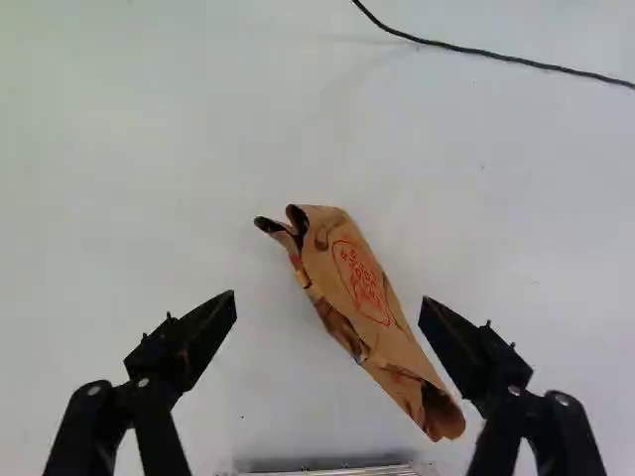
Measured in 3D, the distance from the point at x=394, y=124 to the point at x=388, y=43 is 23.9 cm.
Measured from the camera, the point at x=394, y=124 is 67.3 cm away.
The camera is separated from the point at x=388, y=43 by 67.5 cm.
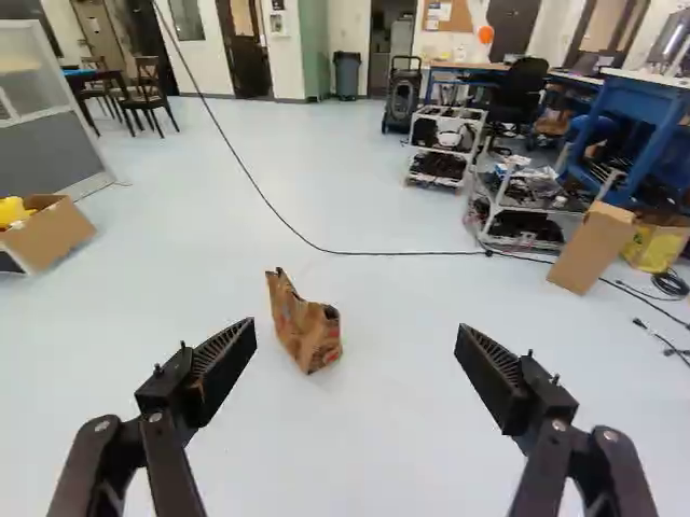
Measured in 3D, the distance from the bag @ x=311, y=336 to the point at x=85, y=53 is 936.8 cm.
Measured from the camera, the bag @ x=311, y=336 is 100.3 cm away.
The camera is separated from the point at x=85, y=53 by 567.0 cm.
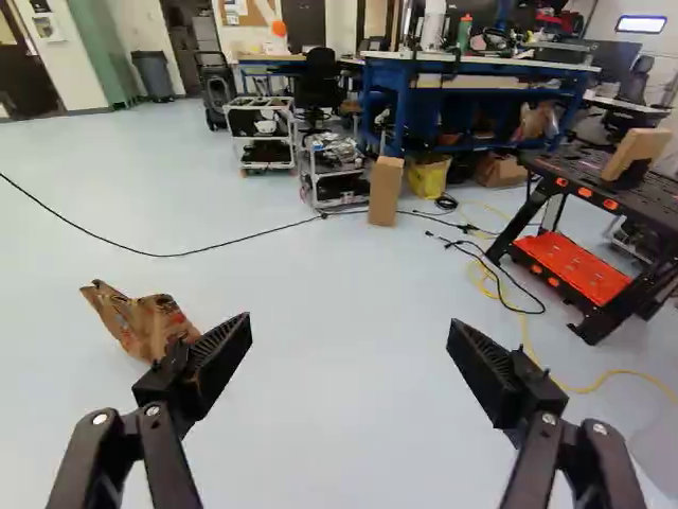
Measured in 3D, the distance from the floor @ x=339, y=423 to the worktop @ x=509, y=62 is 237.8 cm.
Measured from the camera, the floor @ x=339, y=423 is 93.0 cm away.
The camera is separated from the worktop @ x=509, y=62 by 168.6 cm.
